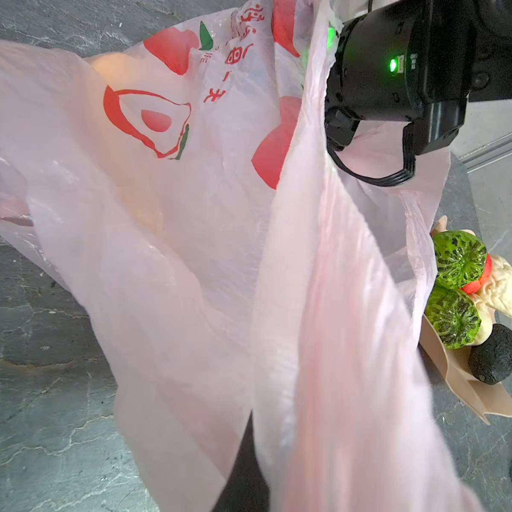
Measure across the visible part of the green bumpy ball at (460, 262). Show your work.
Actual span ≈ 6.3 cm
Edges: (458, 231), (462, 286)
Apparent span = sqrt((462 - 458)^2 + (286 - 231)^2) = 55 px
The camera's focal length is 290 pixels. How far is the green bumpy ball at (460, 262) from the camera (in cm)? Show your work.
Depth = focal length * actual span / apparent span = 290 * 6.3 / 55 = 33.2 cm
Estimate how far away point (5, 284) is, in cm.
16.3
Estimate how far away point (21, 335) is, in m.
0.161
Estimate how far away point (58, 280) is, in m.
0.176
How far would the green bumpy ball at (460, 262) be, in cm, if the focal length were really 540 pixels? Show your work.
Depth = focal length * actual span / apparent span = 540 * 6.3 / 55 = 61.9 cm
